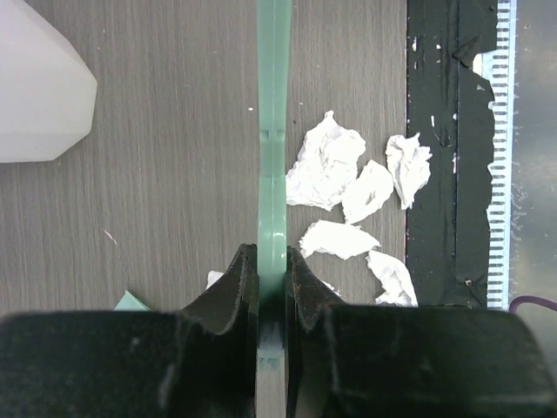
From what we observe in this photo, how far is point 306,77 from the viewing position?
41.5 centimetres

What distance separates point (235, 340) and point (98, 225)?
1.414 ft

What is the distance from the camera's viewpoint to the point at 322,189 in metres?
0.415

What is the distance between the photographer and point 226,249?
431 millimetres

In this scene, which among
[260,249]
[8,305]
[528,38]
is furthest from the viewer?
[8,305]

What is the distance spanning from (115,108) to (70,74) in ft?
0.220

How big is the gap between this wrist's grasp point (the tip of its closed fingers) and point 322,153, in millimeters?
275

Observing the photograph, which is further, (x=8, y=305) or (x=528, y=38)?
(x=8, y=305)

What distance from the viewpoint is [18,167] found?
431mm

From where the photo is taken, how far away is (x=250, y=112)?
1.377 ft

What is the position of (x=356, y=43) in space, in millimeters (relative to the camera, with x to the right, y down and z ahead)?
(93, -202, 411)

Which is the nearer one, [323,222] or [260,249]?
[260,249]

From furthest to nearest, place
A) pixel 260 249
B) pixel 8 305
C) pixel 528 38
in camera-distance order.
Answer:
pixel 8 305
pixel 528 38
pixel 260 249

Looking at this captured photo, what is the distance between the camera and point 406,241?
0.426m

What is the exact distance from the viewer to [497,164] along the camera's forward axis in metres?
0.415

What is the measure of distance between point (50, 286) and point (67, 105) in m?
0.235

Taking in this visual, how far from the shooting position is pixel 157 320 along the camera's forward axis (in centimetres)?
3.4

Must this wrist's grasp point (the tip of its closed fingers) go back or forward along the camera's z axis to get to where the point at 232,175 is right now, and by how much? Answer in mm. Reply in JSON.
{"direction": "forward", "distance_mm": 275}

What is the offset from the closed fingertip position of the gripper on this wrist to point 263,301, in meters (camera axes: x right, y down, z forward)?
(-0.002, 0.013, -0.033)

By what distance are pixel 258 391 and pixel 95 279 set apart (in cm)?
25.6

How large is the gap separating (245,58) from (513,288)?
43.8 centimetres

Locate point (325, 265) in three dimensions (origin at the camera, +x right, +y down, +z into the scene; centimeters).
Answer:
(5.8, 6.8, 42.8)

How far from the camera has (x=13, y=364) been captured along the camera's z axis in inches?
1.20

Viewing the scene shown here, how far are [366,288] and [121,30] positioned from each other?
0.442 meters

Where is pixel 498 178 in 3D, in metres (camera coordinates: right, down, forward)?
(0.269, -0.040, 0.416)

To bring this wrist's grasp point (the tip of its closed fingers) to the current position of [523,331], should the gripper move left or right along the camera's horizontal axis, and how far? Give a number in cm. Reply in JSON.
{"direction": "right", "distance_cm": 2.7}
